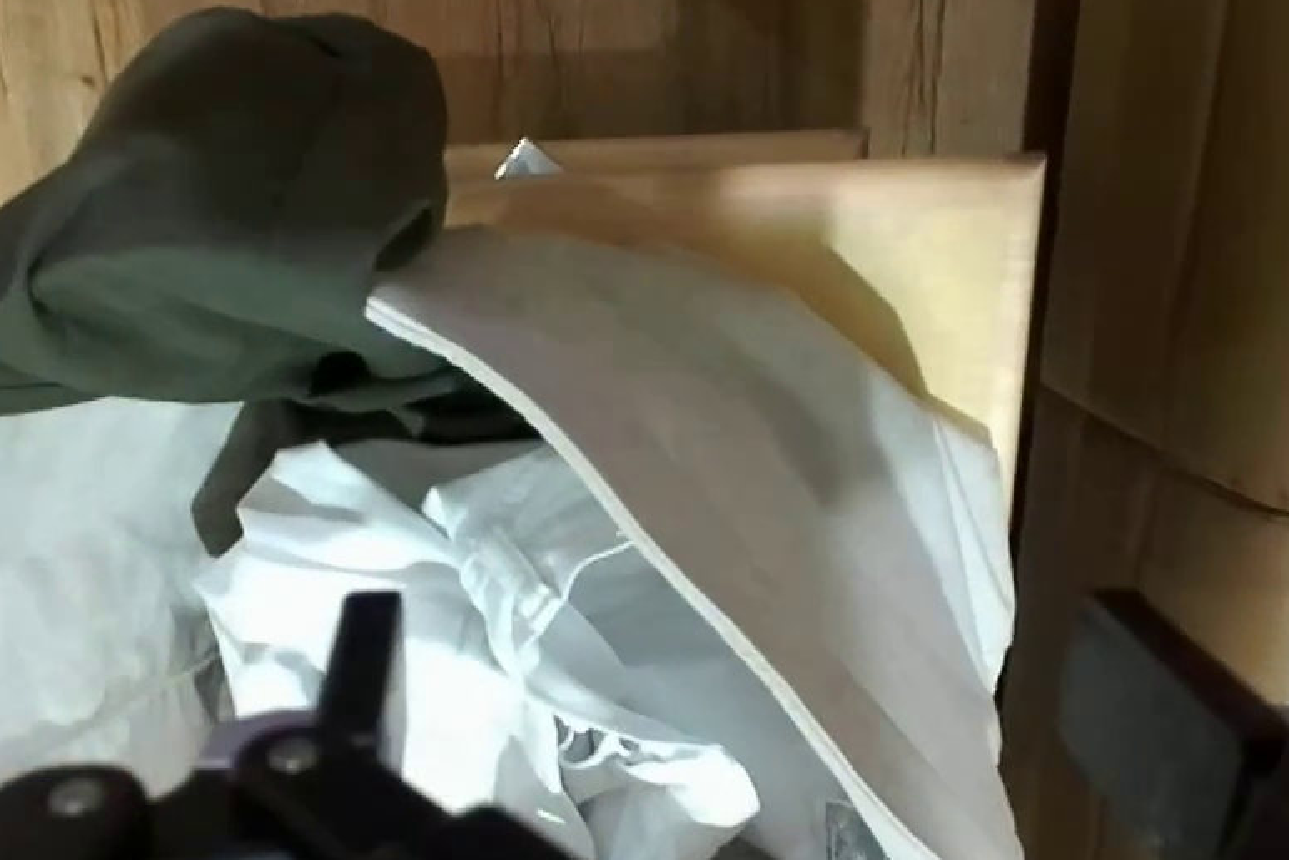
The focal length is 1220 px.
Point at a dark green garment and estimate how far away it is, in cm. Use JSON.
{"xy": [161, 283], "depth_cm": 34.3}
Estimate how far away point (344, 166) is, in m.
0.360
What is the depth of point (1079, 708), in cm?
15.8
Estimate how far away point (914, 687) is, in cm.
44.7
